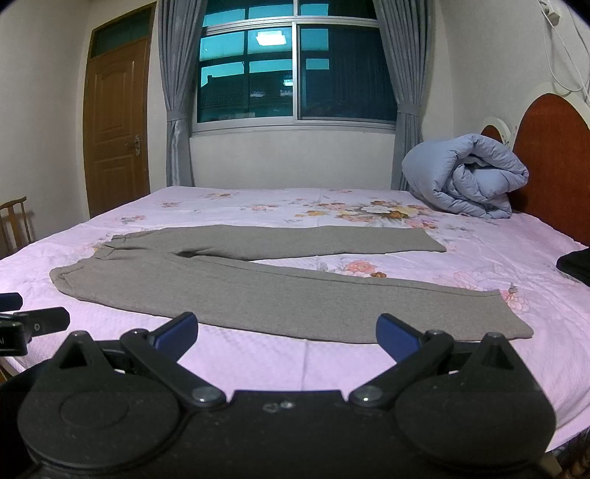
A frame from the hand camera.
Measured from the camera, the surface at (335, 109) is 1.83 m away.
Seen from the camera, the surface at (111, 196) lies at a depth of 2.10 m.
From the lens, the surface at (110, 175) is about 2.03 m away.
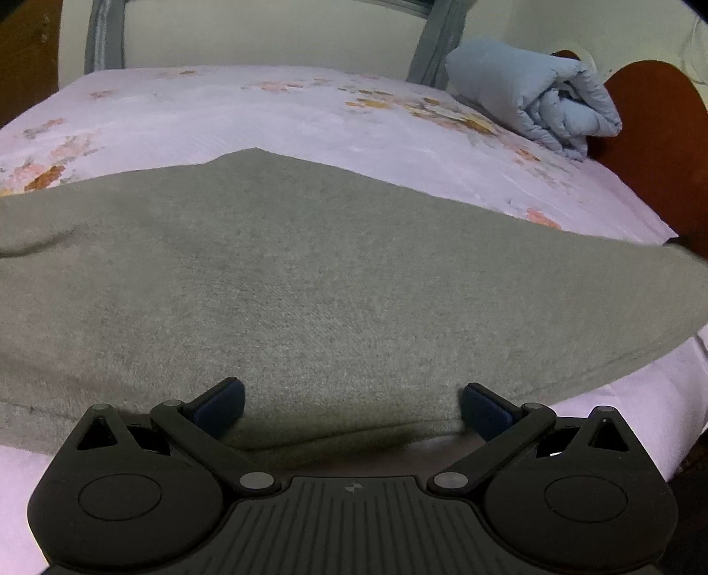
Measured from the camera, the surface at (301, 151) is 0.33 m away.
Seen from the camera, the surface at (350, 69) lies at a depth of 1.40 m.
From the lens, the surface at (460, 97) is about 1.06 m away.
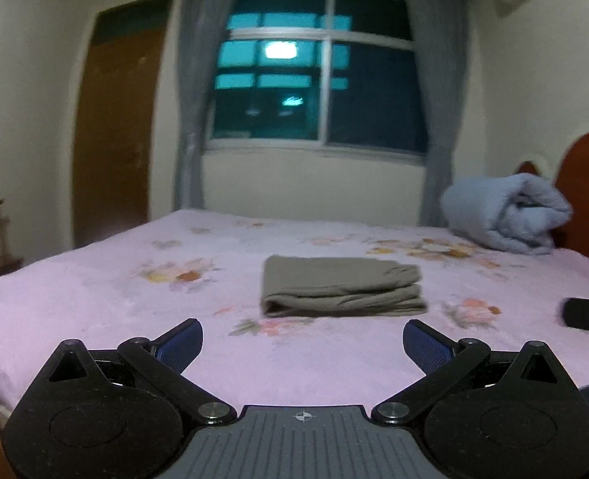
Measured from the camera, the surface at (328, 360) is 0.35 m away.
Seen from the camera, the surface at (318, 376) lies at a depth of 0.32 m.
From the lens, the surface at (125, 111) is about 1.93 m away.
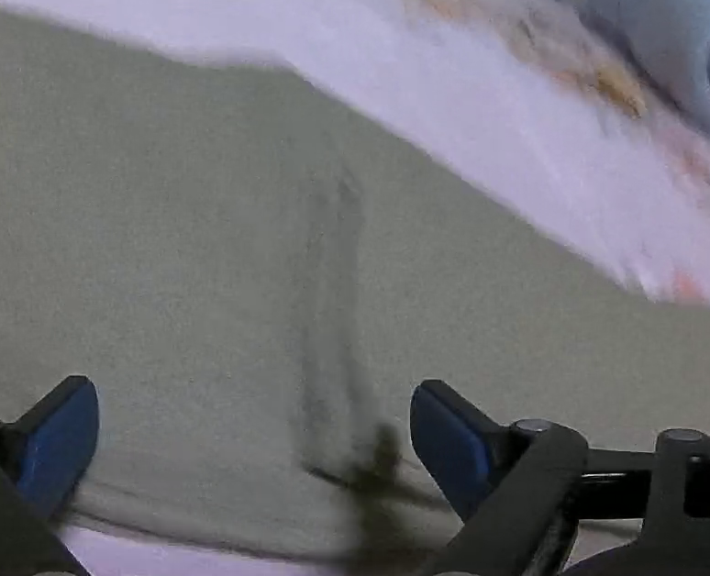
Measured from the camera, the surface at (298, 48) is 0.44 m away.
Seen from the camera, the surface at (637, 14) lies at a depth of 1.09 m.
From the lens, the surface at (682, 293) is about 0.46 m away.
